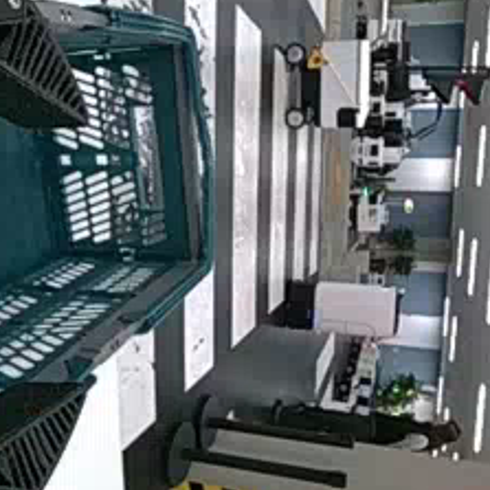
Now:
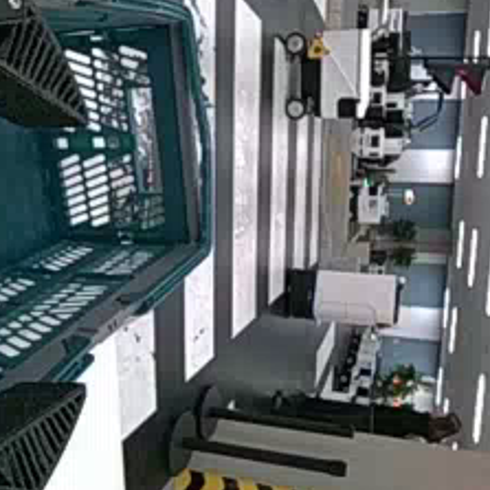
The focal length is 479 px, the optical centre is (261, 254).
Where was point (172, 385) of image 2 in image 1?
[171, 395]
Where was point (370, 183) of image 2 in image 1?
[369, 192]
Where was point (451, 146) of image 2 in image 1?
[450, 154]
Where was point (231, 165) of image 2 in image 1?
[231, 174]
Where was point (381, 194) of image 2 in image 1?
[380, 203]
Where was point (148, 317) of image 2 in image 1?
[149, 331]
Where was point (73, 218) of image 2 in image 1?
[75, 234]
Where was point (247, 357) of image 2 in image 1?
[247, 366]
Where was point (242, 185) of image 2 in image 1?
[242, 194]
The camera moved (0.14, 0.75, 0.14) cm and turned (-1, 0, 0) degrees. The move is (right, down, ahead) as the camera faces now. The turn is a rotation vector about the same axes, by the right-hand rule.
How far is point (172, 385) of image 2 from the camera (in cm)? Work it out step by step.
Match in image 1: (171, 395)
Lens distortion: small
Without the rotation = (171, 395) rotated by (1, 0, 0) degrees = (171, 386)
Parallax in x = 171 − 172 = -1 px, too small to triangulate
Depth ≈ 243.3 cm
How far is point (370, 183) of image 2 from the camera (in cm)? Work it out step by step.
Match in image 1: (369, 192)
Lens distortion: small
Without the rotation = (369, 192) rotated by (1, 0, 0) degrees = (369, 183)
Parallax in x = 369 − 370 = -1 px, too small to triangulate
Depth ≈ 896.8 cm
